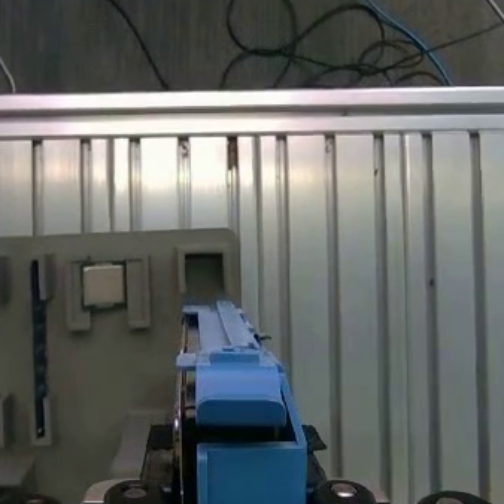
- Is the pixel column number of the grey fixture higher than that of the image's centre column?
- No
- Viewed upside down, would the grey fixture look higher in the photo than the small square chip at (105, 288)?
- Yes
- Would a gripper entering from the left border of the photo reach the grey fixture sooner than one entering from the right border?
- Yes
